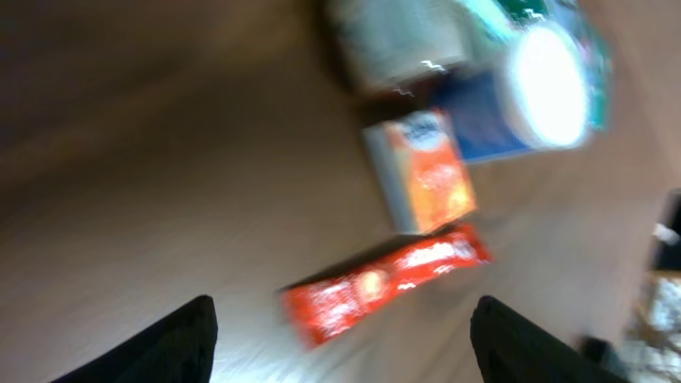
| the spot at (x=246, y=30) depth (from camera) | 19 centimeters |
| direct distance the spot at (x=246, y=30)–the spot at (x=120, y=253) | 13 centimeters |
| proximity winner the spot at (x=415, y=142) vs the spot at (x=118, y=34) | the spot at (x=118, y=34) |
